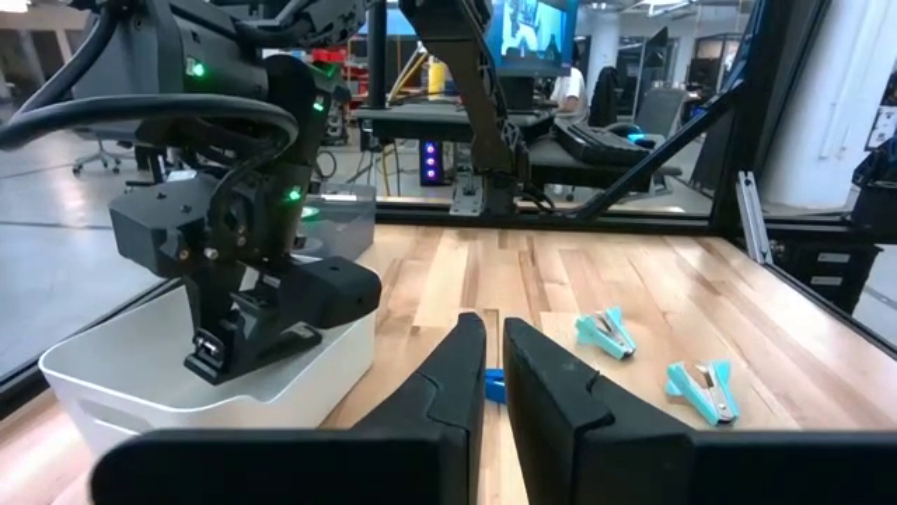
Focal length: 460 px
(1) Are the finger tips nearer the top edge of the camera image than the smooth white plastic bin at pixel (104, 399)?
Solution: Yes.
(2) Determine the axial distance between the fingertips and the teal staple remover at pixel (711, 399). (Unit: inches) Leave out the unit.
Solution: 8.2
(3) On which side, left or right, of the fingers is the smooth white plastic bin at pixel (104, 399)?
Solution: left
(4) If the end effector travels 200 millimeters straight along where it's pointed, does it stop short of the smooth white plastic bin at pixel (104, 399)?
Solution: No.
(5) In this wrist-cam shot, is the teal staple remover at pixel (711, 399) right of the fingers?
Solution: Yes.
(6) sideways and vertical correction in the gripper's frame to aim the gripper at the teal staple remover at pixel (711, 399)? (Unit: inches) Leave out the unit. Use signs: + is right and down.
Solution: 7.8, 7.0
